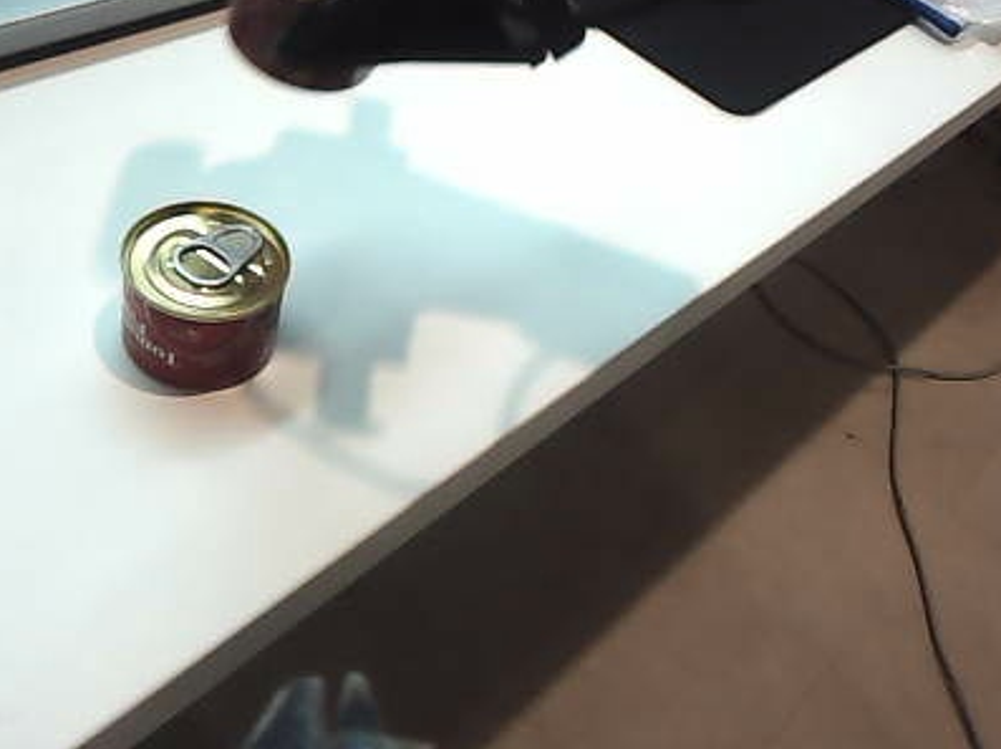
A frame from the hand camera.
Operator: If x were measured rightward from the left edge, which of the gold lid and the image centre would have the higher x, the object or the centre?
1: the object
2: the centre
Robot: 2
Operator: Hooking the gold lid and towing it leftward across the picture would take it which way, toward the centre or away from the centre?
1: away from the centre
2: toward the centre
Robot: 1
